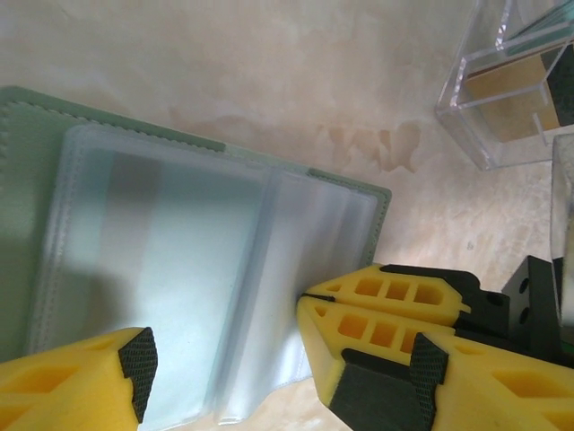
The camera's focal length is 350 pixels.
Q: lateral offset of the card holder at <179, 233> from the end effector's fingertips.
left by 3.1 centimetres
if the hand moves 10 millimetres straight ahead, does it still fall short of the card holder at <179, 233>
yes
